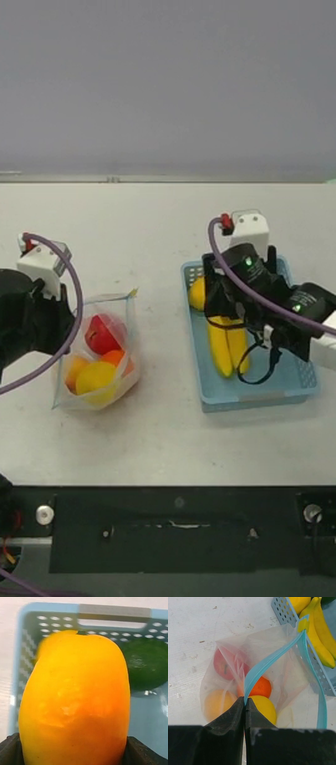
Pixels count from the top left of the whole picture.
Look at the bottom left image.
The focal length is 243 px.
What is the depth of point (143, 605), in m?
0.352
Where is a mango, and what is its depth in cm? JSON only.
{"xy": [74, 720], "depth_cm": 10.3}
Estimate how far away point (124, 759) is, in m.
0.129
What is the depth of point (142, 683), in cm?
28.9
